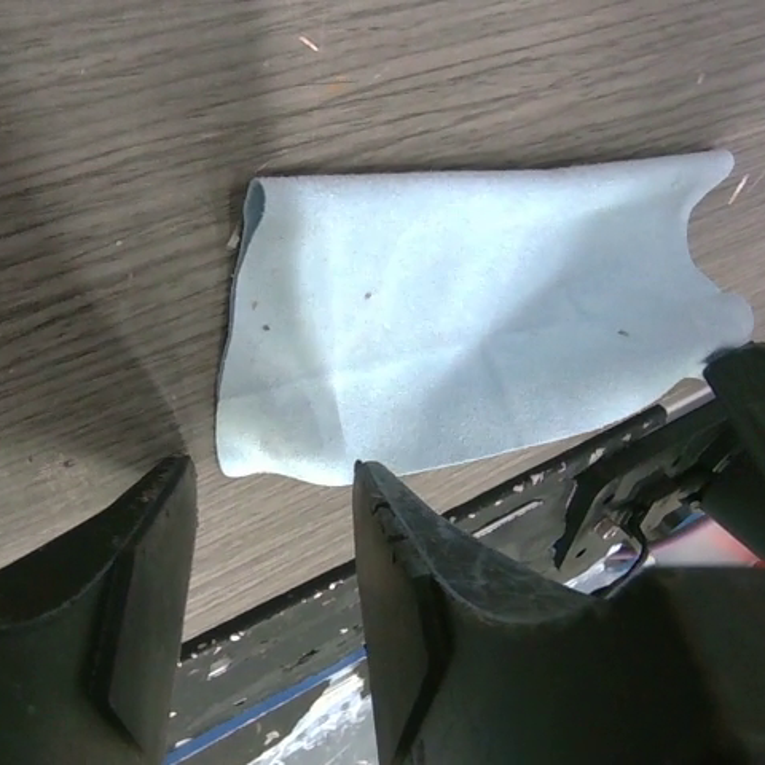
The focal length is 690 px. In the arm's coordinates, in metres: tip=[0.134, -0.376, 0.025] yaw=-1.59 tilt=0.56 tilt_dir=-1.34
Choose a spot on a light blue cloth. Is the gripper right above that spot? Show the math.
Light blue cloth: pixel (477, 309)
Spot straight below the gripper: (259, 456)
Offset right in the picture ~ 0.059 m
Offset up in the picture ~ 0.017 m
Picture right, in the arm's axes = (cos(yaw), sin(yaw)) = (cos(-1.59), sin(-1.59)) = (-0.019, -1.000)
Picture up, in the arm's axes = (-sin(yaw), cos(yaw)) = (1.000, -0.019)
Move = offset right * picture right + offset up * picture up = 0.059 * (-0.019, -1.000) + 0.017 * (1.000, -0.019) = (0.016, -0.059) m
New position = tip + move = (0.134, -0.376) + (0.016, -0.059) = (0.150, -0.435) m
Length of the move = sqrt(0.016**2 + (-0.059)**2) = 0.061 m
Lined up (within 0.02 m)? 0.061 >= 0.02, so no
